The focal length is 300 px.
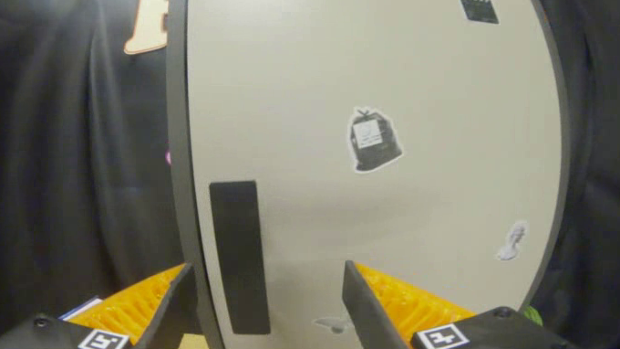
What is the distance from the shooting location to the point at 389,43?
201 mm

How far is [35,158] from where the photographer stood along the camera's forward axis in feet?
1.604

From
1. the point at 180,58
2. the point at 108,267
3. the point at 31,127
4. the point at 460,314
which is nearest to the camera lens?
the point at 460,314

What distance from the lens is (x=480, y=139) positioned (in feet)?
0.715

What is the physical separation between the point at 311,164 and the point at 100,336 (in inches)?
6.94

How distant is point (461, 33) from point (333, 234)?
216mm

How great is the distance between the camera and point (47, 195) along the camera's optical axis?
0.526 metres

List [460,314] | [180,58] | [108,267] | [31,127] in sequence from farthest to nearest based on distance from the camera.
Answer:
[108,267]
[31,127]
[180,58]
[460,314]

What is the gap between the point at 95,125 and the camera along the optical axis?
24.82 inches

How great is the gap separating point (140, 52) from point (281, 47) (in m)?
0.660

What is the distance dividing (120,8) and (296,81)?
0.855m

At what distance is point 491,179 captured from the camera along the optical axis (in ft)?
0.738

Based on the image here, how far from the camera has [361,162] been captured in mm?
214

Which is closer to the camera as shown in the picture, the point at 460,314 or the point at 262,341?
the point at 460,314

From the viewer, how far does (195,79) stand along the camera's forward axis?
0.644 ft

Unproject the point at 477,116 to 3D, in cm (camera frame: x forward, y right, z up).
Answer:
(21.5, 13.9, 5.0)

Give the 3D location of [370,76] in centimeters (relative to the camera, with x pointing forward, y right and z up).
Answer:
(20.5, 4.6, 8.1)

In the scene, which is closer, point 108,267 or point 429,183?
point 429,183

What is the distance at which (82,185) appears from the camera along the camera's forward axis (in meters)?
0.624

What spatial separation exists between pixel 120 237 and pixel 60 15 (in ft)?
2.496

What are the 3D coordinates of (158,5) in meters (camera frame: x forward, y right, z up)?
(0.624, -0.413, 0.537)

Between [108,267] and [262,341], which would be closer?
[262,341]

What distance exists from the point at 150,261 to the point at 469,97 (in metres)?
0.788
